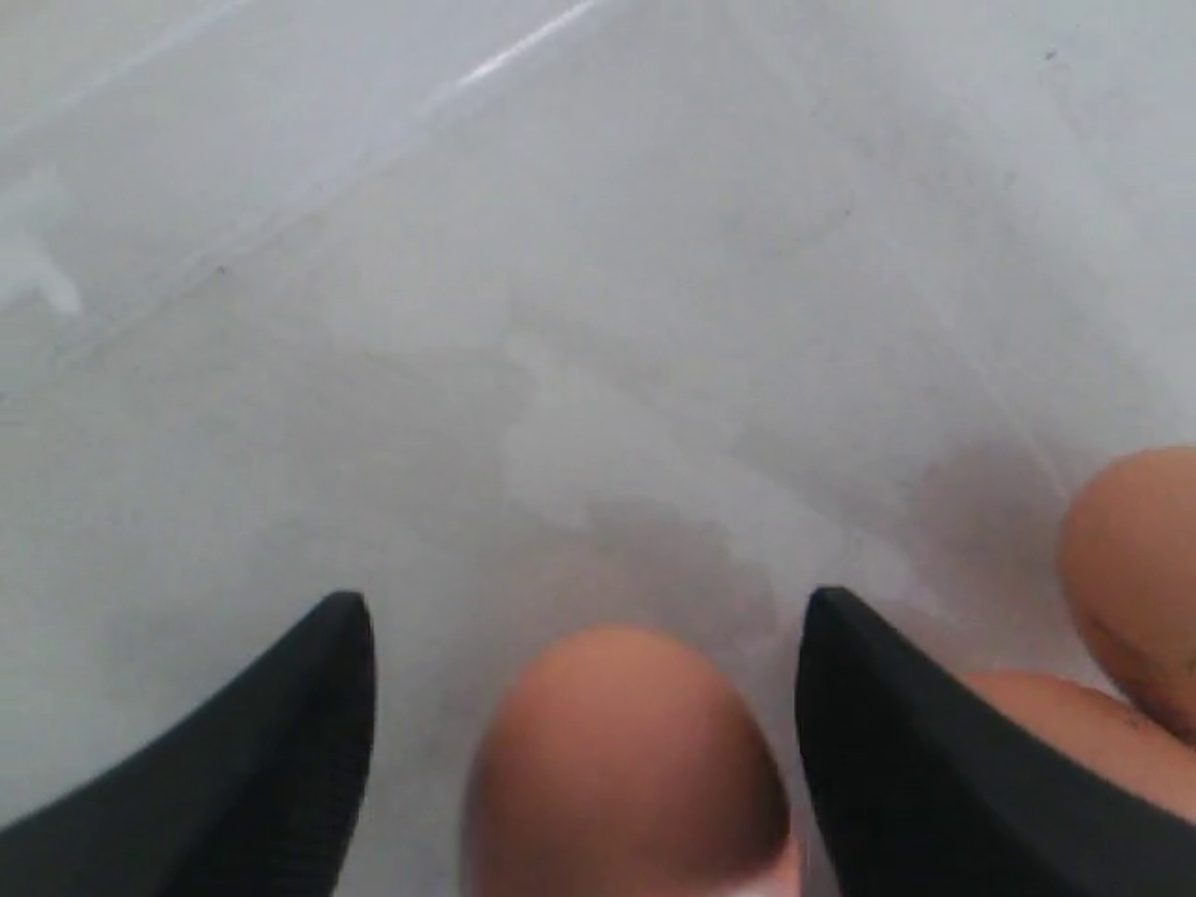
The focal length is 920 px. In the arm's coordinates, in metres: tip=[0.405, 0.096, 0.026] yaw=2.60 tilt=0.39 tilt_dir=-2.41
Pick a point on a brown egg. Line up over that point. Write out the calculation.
Brown egg: at (625, 780)
Where the gripper would land: (590, 654)
Offset right in the picture ~ 0.001 m
Offset up in the picture ~ -0.009 m
Picture right, in the arm's axes = (cos(yaw), sin(yaw)) = (cos(2.60), sin(2.60)) = (-0.857, 0.516)
Picture up, in the arm's axes = (-sin(yaw), cos(yaw)) = (-0.516, -0.857)
Move = offset right * picture right + offset up * picture up = 0.001 * (-0.857, 0.516) + (-0.009) * (-0.516, -0.857) = (0.004, 0.008) m
Target = tip + move = (0.405, 0.096) + (0.004, 0.008) = (0.409, 0.104) m
Length of the move = sqrt(0.004**2 + 0.008**2) = 0.009 m
Already lined up (within 0.02 m)? 0.009 < 0.02, so yes
